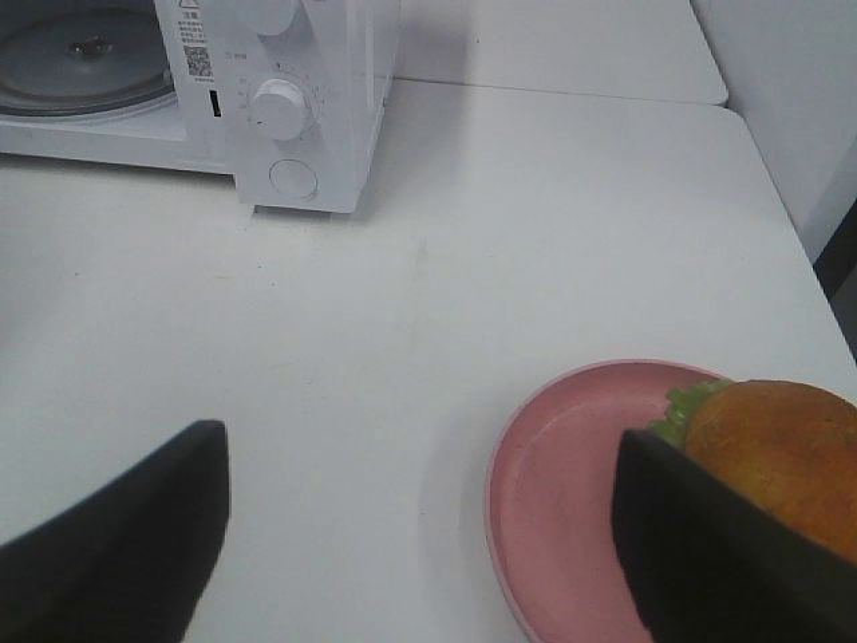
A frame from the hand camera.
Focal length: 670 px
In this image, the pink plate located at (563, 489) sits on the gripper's right.
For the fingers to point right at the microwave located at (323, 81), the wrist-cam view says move up.
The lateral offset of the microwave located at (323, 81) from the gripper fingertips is 6.2cm left.
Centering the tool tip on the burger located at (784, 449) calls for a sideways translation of 15.5cm right.
